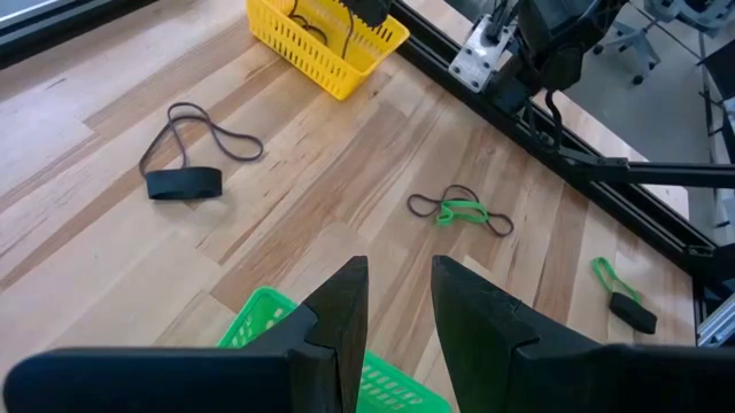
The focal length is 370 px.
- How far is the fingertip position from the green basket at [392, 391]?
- The Euclidean distance from the gripper fingertips to the green basket at [392, 391] is 18.3 cm.
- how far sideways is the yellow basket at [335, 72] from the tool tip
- Compared with the fingertips, the yellow basket at [335, 72] sits off to the side by 4.6 cm left.
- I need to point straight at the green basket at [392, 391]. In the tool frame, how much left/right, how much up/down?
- In the tool frame, pointing the fingers straight at the green basket at [392, 391] calls for a shift of 0.5 cm right and 15.2 cm down.
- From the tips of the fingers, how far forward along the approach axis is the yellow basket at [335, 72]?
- Only counting the approach direction, the yellow basket at [335, 72] is forward of the fingertip plane by 30.4 cm.
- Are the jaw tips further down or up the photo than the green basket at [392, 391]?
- The jaw tips are further up in the photo.
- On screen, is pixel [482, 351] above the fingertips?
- No.
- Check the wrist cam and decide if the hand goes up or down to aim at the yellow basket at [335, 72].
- To be aimed dead at the yellow basket at [335, 72], I should move in my camera view up.
